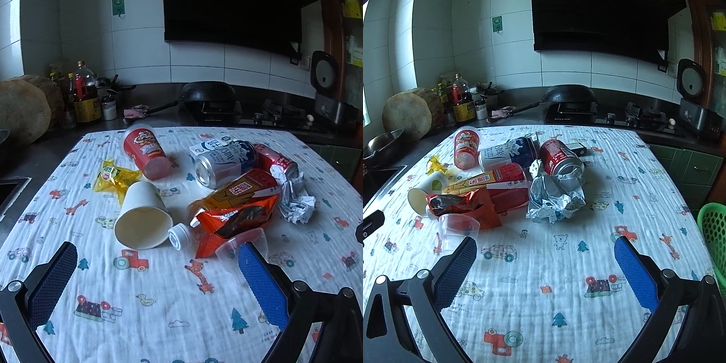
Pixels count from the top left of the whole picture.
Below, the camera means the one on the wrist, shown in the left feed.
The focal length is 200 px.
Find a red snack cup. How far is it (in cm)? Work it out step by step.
Location: (146, 155)
Edge pixels: (132, 161), (160, 145)
Span in the image = sqrt((160 - 132)^2 + (161 - 145)^2) = 32 px
True span: about 6.3 cm
Depth = focal length * true span / span in the image = 200 * 6.3 / 32 = 39.4 cm
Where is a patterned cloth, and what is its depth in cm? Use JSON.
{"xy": [156, 302], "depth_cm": 19.6}
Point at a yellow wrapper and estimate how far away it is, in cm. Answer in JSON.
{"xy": [113, 178], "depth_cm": 32.4}
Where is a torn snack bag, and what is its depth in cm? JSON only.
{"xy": [234, 211], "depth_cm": 18.8}
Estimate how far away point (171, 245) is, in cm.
26.5
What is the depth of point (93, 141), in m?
0.603
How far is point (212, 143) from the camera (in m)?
0.418
